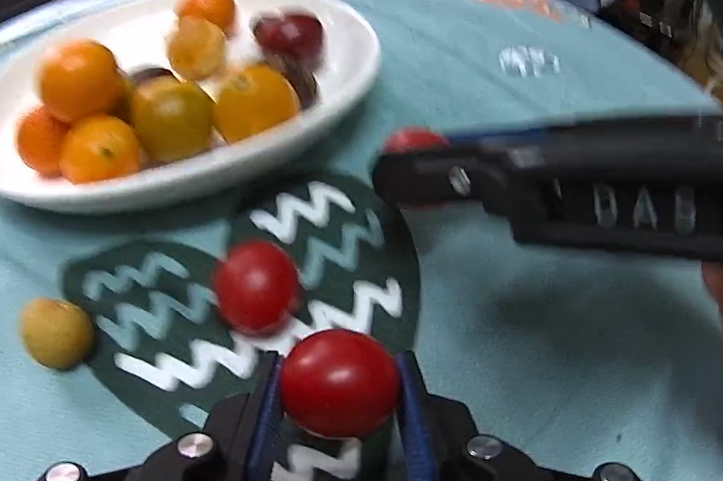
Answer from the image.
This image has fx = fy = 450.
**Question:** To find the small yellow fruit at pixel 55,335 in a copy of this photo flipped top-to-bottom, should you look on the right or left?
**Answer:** Left.

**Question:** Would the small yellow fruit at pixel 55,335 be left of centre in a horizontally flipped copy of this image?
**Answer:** No.

